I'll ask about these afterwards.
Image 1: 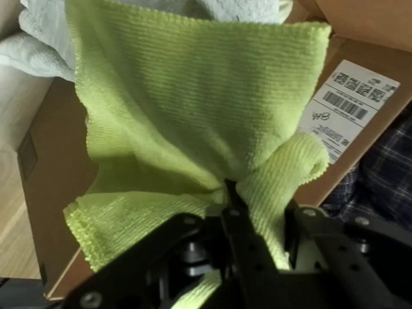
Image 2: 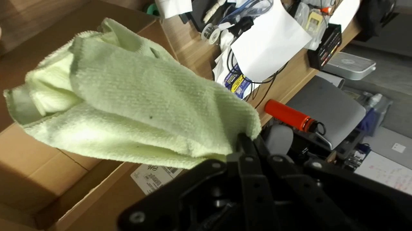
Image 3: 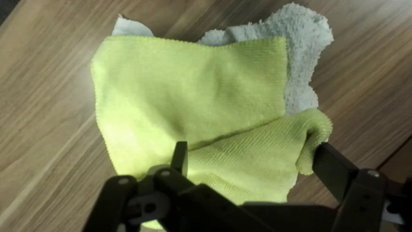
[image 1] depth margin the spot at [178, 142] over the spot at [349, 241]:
5.5 centimetres
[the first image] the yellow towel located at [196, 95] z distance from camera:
14.2 centimetres
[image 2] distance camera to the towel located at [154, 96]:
15.9 centimetres
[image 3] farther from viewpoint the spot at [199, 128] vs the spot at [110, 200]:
the spot at [199, 128]
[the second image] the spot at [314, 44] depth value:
110.3 centimetres
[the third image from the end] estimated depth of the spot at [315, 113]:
54.1 centimetres
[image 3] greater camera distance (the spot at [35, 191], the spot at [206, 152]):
the spot at [35, 191]
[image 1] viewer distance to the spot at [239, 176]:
15.2 centimetres
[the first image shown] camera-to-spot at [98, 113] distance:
16.5 centimetres
